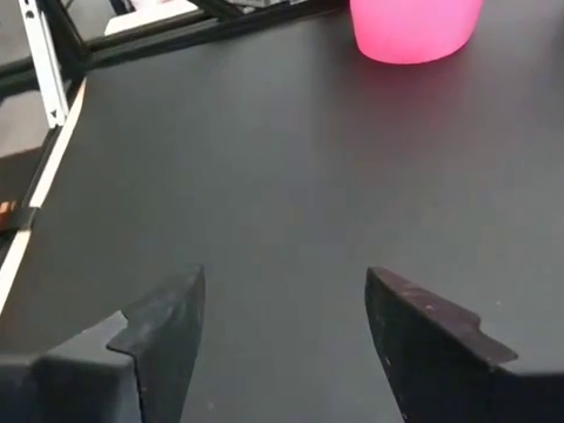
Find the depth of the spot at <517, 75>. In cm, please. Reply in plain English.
Depth: 33.7 cm.
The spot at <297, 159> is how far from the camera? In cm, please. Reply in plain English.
Close to 32.1 cm.
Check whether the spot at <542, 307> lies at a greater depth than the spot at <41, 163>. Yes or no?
no
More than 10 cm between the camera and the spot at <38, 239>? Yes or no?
yes
